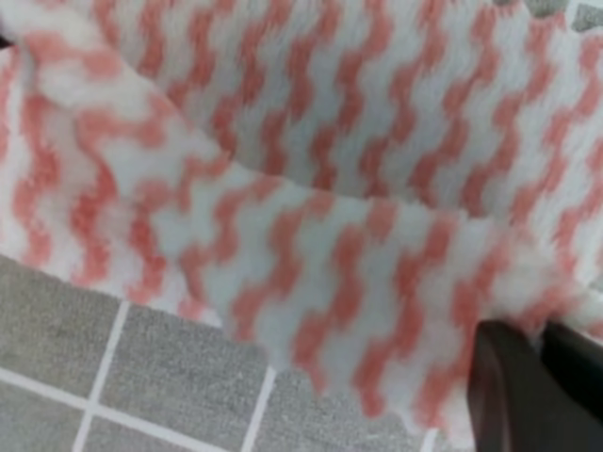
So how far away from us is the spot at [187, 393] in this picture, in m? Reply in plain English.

Measured from the camera, the spot at [187, 393] is 0.182 m away.

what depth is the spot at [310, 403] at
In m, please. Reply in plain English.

The spot at [310, 403] lies at roughly 0.180 m from the camera.

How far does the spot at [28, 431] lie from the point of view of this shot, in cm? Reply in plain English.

The distance between the lens and the spot at [28, 431] is 18.5 cm.

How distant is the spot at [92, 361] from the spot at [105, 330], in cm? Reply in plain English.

distance from the spot at [105, 330] to the spot at [92, 361] is roughly 1.0 cm

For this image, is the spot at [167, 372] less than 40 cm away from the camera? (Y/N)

Y

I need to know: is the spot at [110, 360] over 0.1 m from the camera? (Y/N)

Y

